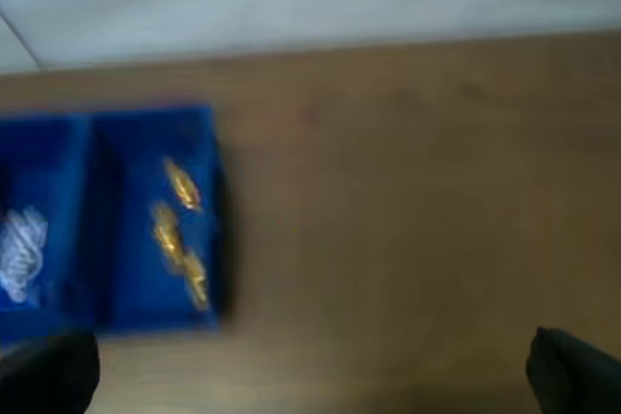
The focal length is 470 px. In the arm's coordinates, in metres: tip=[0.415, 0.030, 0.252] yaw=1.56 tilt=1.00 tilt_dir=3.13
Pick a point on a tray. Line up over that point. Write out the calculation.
Tray: pixel (211, 220)
Going straight down, the gripper lands at: (315, 408)
Error right in the picture ≈ -0.074 m
Error up in the picture ≈ 0.111 m
Picture right, in the arm's axes = (cos(yaw), sin(yaw)) = (cos(1.56), sin(1.56)) = (0.011, 1.000)
Picture up, in the arm's axes = (-sin(yaw), cos(yaw)) = (-1.000, 0.011)
Move = error right × picture right + error up × picture up = -0.074 × (0.011, 1.000) + 0.111 × (-1.000, 0.011) = (-0.112, -0.073) m
New position = tip + move = (0.415, 0.030) + (-0.112, -0.073) = (0.303, -0.043) m
Distance to move = √((-0.112)² + (-0.073)²) = 0.134 m
Lined up already (within 0.02 m)? 0.134 ≥ 0.02, so no
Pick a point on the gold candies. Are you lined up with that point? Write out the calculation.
Gold candies: pixel (172, 234)
Going straight down, the gripper lands at: (315, 408)
Error right in the picture ≈ -0.121 m
Error up in the picture ≈ 0.127 m
Picture right, in the arm's axes = (cos(yaw), sin(yaw)) = (cos(1.56), sin(1.56)) = (0.011, 1.000)
Picture up, in the arm's axes = (-sin(yaw), cos(yaw)) = (-1.000, 0.011)
Move = error right × picture right + error up × picture up = -0.121 × (0.011, 1.000) + 0.127 × (-1.000, 0.011) = (-0.128, -0.120) m
New position = tip + move = (0.415, 0.030) + (-0.128, -0.120) = (0.287, -0.090) m
Distance to move = √((-0.128)² + (-0.120)²) = 0.175 m
Lined up (within 0.02 m)? 0.175 ≥ 0.02, so no
